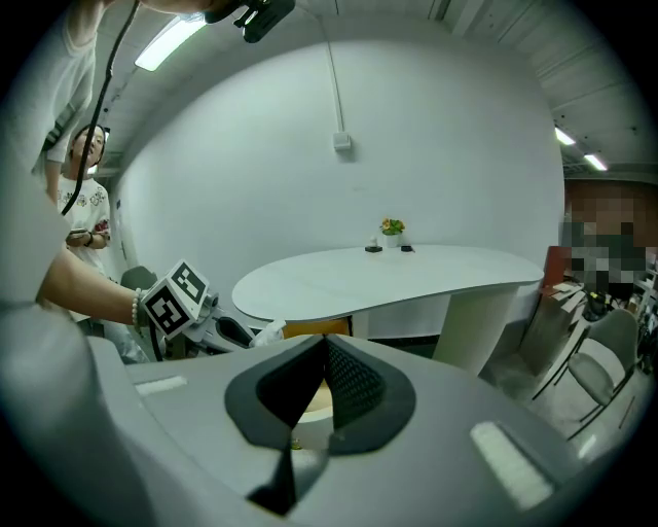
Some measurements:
Query: Distance from the point at column 240, row 274 to the point at column 323, row 174, in millimetres? Leave out the unit.
Result: 900
Query: Along the viewing direction, how far away is the point at column 240, row 274, in millimetres? Leave out the unit.
Result: 1069
Query: Along the camera's optical axis, how much farther is the point at column 343, row 224 than the point at column 213, row 350, in millimetres? Leave out the unit.
Result: 660
Query: Quick one: depth of the point at column 214, row 258, in millimetres? Leave out the unit.
Result: 1078
Query: which is nearer, the point at column 243, row 133 or the point at column 206, row 346
Result: point at column 206, row 346
Query: Tell me the distance from the camera to the point at column 323, row 174. [millimetres] Leave out the unit.
Result: 775
